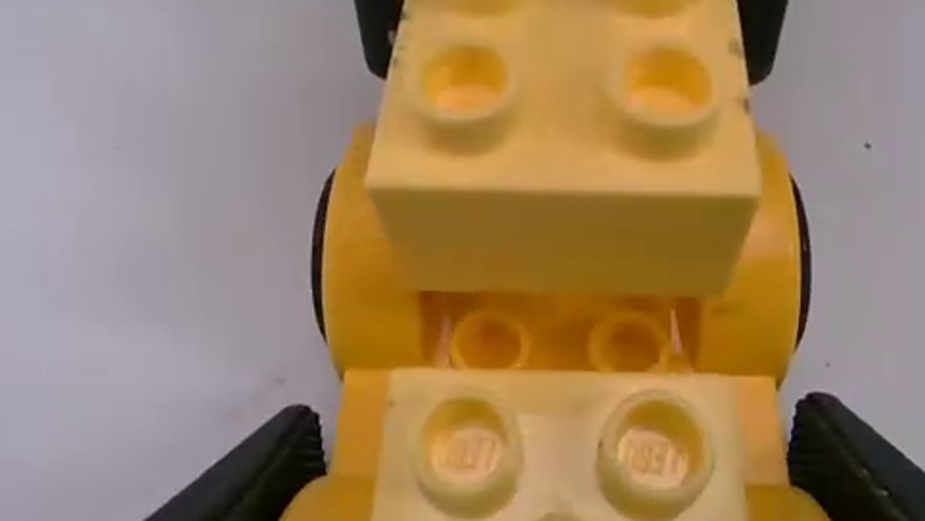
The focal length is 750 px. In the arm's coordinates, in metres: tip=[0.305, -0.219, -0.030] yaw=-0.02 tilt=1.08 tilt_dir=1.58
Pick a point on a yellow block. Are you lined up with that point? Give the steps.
Yellow block: pixel (564, 138)
Spot straight below the gripper: (556, 445)
Offset right in the image ≈ 0.004 m
Offset up in the image ≈ 0.013 m
Image right, in the arm's axes = (cos(yaw), sin(yaw)) = (cos(-0.02), sin(-0.02)) = (1.000, -0.020)
Image up, in the arm's axes = (-sin(yaw), cos(yaw)) = (0.020, 1.000)
Move = offset right × image right + offset up × image up = 0.004 × (1.000, -0.020) + 0.013 × (0.020, 1.000) = (0.004, 0.013) m
Goal = tip + move = (0.305, -0.219) + (0.004, 0.013) = (0.309, -0.206) m
Length of the move = √(0.004² + 0.013²) = 0.014 m
Lined up (within 0.02 m)? 0.014 < 0.02, so yes
